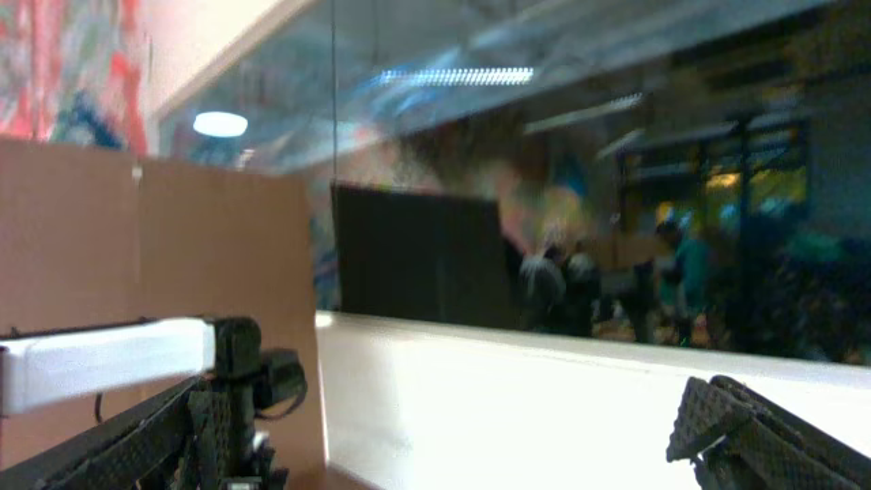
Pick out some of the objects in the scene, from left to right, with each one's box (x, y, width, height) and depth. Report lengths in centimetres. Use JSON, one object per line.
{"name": "brown cardboard panel", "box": [0, 140, 139, 327], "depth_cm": 88.4}
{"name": "brown cardboard panel", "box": [136, 161, 189, 313], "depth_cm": 106.2}
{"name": "round ceiling light", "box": [193, 112, 55, 25], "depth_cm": 252.0}
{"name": "black monitor", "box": [333, 185, 184, 143], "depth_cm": 135.3}
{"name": "long ceiling light", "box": [378, 68, 157, 18], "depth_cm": 181.6}
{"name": "long ceiling light", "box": [524, 94, 120, 41], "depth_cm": 137.9}

